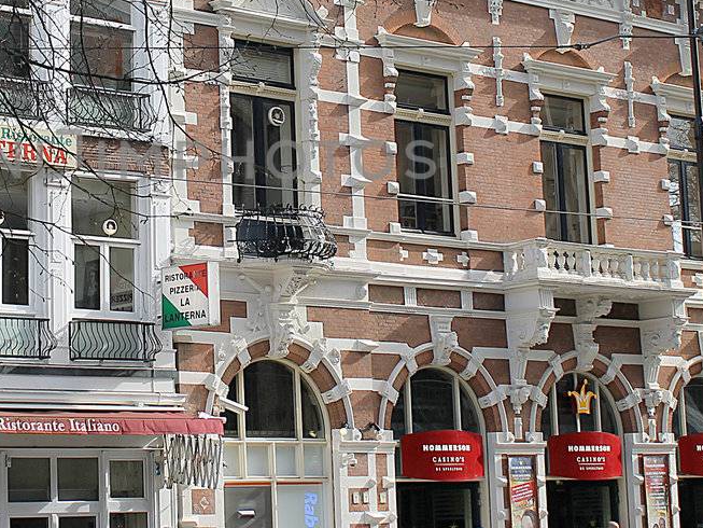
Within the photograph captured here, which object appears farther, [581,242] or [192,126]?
[581,242]

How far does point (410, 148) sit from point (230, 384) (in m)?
5.42

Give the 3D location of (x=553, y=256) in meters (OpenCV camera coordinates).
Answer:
(3.31, -0.13, 30.54)

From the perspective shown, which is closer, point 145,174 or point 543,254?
point 145,174

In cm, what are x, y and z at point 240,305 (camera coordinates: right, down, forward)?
(-163, 61, 2692)

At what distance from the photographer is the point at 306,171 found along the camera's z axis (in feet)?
92.0

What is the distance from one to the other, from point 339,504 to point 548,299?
5.19m

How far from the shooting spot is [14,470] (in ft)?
80.1

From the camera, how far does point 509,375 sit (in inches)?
1201

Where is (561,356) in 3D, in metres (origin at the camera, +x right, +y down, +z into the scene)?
(3.50, 1.53, 31.28)

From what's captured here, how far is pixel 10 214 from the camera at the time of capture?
23773 mm

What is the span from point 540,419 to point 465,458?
243 centimetres

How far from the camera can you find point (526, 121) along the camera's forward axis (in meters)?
31.5

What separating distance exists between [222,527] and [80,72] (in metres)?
16.6

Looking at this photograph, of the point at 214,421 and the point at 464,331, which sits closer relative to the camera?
the point at 214,421

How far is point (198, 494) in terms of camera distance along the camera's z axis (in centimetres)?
2598

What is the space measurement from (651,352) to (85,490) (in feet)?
38.1

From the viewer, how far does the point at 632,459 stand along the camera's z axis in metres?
32.1

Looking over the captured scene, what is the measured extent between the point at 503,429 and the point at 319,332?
4.16 metres

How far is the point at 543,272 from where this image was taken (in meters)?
30.0

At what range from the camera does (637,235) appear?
32906 millimetres
